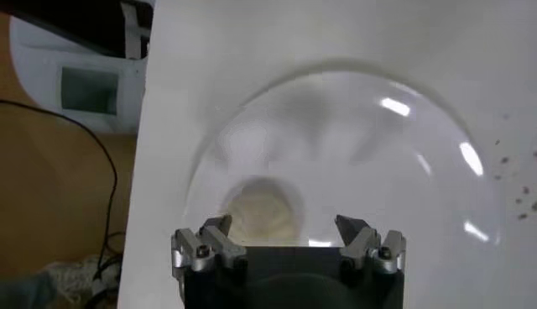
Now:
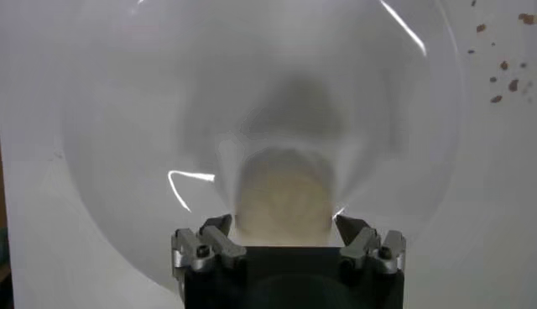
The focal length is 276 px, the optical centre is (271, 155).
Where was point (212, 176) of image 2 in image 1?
hidden
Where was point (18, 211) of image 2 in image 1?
[129, 283]
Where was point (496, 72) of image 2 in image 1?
[520, 194]
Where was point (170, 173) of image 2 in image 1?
hidden
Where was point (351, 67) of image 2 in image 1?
[403, 185]
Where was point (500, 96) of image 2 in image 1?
[525, 214]
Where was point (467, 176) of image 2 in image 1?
[502, 279]
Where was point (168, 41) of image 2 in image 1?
[266, 160]
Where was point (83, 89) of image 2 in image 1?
[201, 193]
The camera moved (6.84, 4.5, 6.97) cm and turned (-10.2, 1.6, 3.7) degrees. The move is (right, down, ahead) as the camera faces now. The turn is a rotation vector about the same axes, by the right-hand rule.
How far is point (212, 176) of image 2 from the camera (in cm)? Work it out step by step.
In image 1: hidden, so can't triangulate
Depth by eye ≈ 24.3 cm
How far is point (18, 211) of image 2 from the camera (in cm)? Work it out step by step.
In image 1: (129, 283)
Lens distortion: small
Without the rotation = (129, 283) rotated by (10.2, -1.6, -3.7) degrees = (135, 237)
Parallax in x = 135 - 18 = 117 px
Pixels from centre = 135 - 271 = -136 px
Depth = (focal length * move right - pixels from centre * move ahead) / parallax = (276 * 6.84 - (-136) * 6.97) / 117 = (1887.84 - (-947.92)) / 117 = 2835.76 / 117 = 24.2 cm
